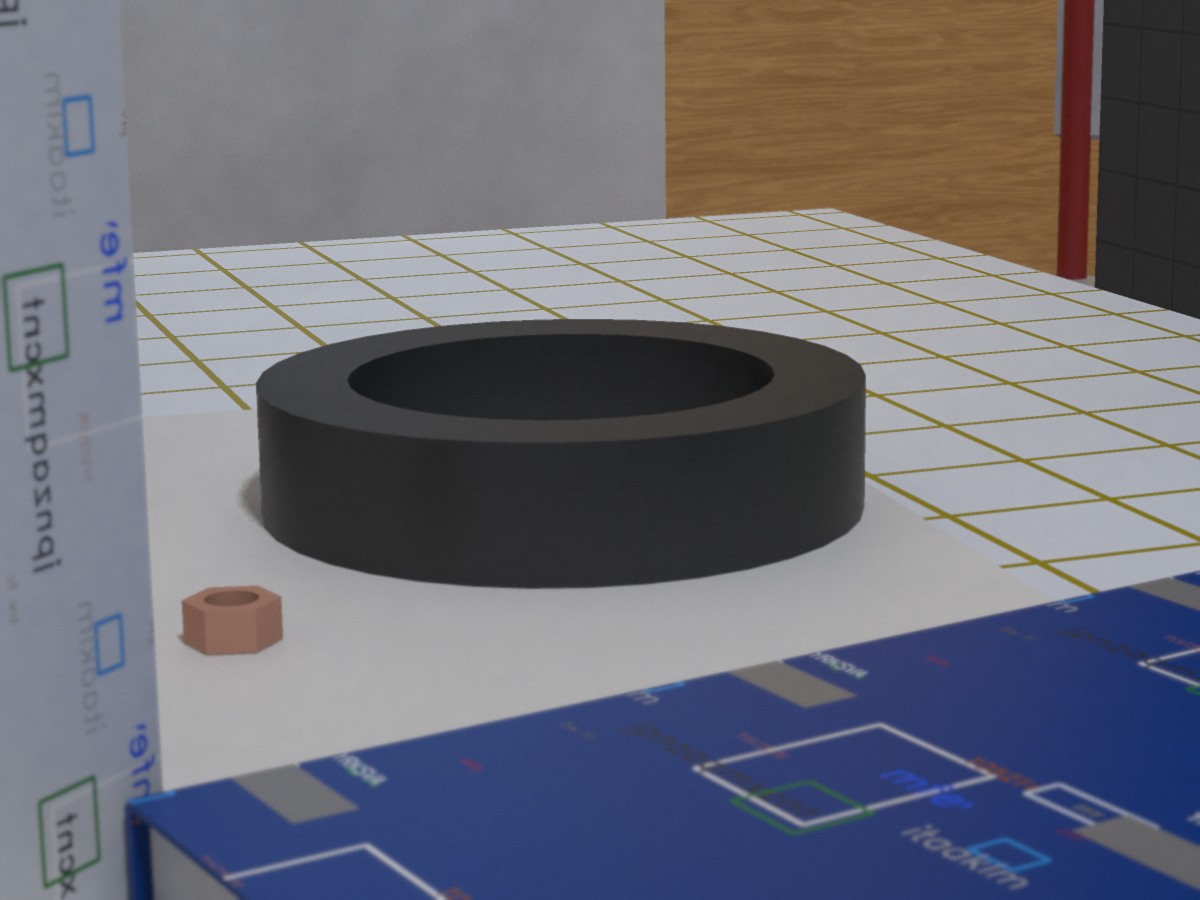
Need to know if the nut near 232,620 is further from the camera than the surface at 508,82. True or false? Answer: False
Tell me how far it is between the nut near 232,620 and the surface at 508,82. [cm] A rough figure will do. Answer: 64cm
Looking from the camera, how much further away is the surface at 866,446 than the surface at 1167,790? [cm] A rough figure will do. Answer: 23cm
Work out how far the surface at 1062,847 is from the camera's viewpoint. [cm] A rough figure will do. Answer: 26cm
Depth reading at the surface at 103,413? [cm] A rough figure will do. Answer: 27cm
Is it the case that the surface at 1025,888 is closer to the camera than the surface at 1153,332? True or false? Answer: True
